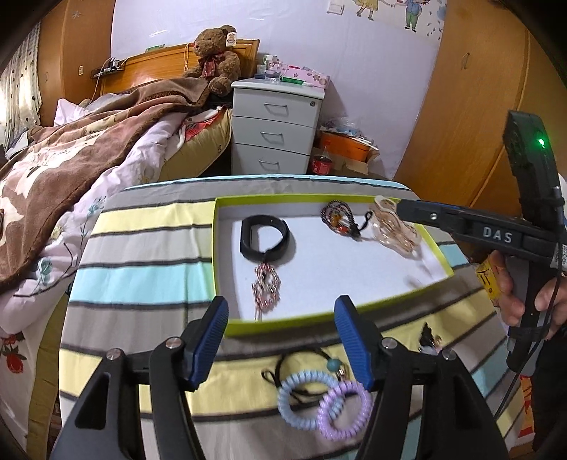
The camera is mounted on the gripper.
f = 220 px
How far is the worktop at pixel x=149, y=248 from the spot at pixel x=265, y=409? Reply in plain English.
Answer:
They're about 20.5 cm apart.
How far is the shallow white tray at pixel x=330, y=280 from the teal bead at pixel x=333, y=364? Reply in plain English.
Answer:
They're about 9.2 cm apart.
How far is the spot at pixel x=381, y=313 from the spot at pixel x=263, y=256? Reply in plain English.
Answer:
They're about 13.8 cm apart.
How far is the spot at pixel x=375, y=362 from the spot at pixel x=343, y=398? Reply in plain English.
Answer:
They're about 11.0 cm apart.
How far is the spot at pixel x=419, y=86 from the spot at pixel x=222, y=73? Reply in plain English.
Answer:
They're about 115.6 cm apart.
I'm checking: the shallow white tray at pixel x=330, y=280 further than 40 cm from the camera? Yes or no?
Answer:
no
